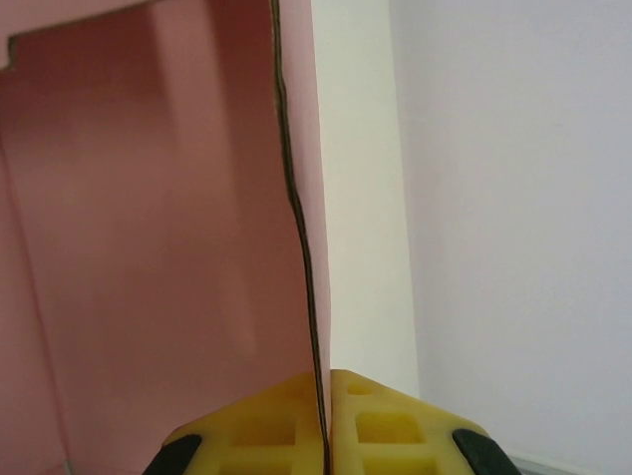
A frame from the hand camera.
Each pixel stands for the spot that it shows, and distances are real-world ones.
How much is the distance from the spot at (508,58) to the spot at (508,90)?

0.029m

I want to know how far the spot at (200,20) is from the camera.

0.109m

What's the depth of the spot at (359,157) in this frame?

0.349m

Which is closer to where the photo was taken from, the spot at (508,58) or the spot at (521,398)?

the spot at (508,58)

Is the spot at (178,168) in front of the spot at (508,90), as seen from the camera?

yes

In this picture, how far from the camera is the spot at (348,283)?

0.343m

